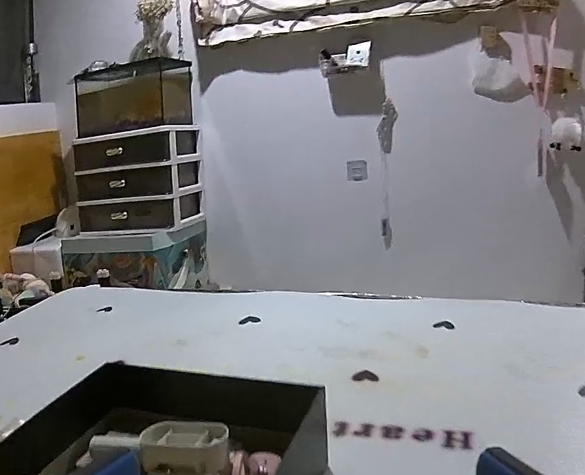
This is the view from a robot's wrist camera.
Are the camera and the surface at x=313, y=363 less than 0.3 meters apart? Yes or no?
No.
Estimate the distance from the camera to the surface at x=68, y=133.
The image puts the surface at x=68, y=133 at a depth of 1.67 meters.
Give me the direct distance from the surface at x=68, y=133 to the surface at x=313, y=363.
The 3D distance between the surface at x=68, y=133 and the surface at x=313, y=363 comes to 1.46 meters.
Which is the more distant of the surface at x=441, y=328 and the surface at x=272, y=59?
When the surface at x=441, y=328 and the surface at x=272, y=59 are compared by camera distance, the farther is the surface at x=272, y=59.
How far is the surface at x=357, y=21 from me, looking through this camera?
The camera depth at the surface at x=357, y=21 is 1.32 meters.
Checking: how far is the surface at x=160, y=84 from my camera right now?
Relative to the camera, the surface at x=160, y=84 sits at a depth of 1.37 meters.
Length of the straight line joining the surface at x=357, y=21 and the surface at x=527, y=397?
Measured in 3D, the distance from the surface at x=357, y=21 to the surface at x=527, y=397 is 1.15 meters.
